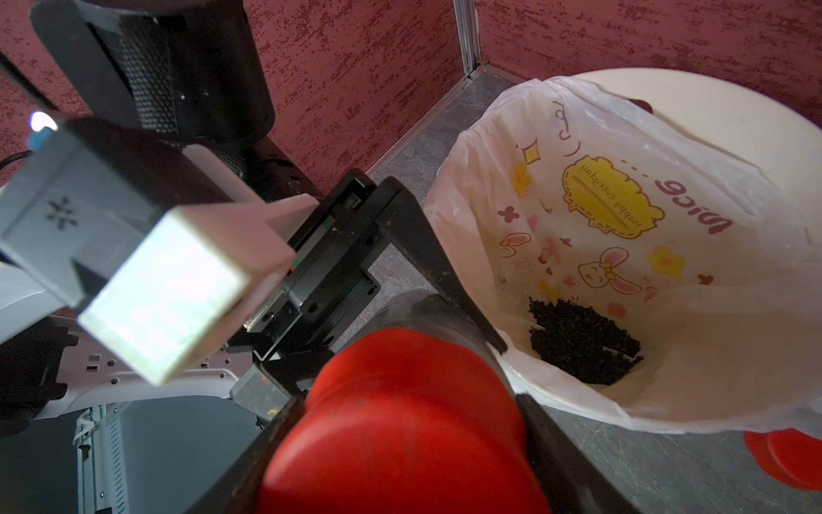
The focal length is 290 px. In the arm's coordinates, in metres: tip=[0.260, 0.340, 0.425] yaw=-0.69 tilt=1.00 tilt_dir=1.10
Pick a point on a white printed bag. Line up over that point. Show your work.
White printed bag: pixel (578, 201)
Going straight down, the gripper lands at: (407, 416)
Gap right in the image ≈ 0.131 m
Gap up in the image ≈ 0.200 m
Image right, in the arm's axes = (cos(yaw), sin(yaw)) = (cos(-0.69), sin(-0.69)) = (0.771, -0.637)
Image up, in the arm's axes = (-sin(yaw), cos(yaw)) = (0.637, 0.771)
Move = gap right * image right + gap up * image up = 0.131 * (0.771, -0.637) + 0.200 * (0.637, 0.771) = (0.228, 0.071) m
New position = tip + move = (0.260, 0.340) + (0.228, 0.071) = (0.488, 0.411) m
Distance to move = sqrt(0.228^2 + 0.071^2) = 0.239 m
Lined up before the move (within 0.02 m)? 0.239 >= 0.02, so no
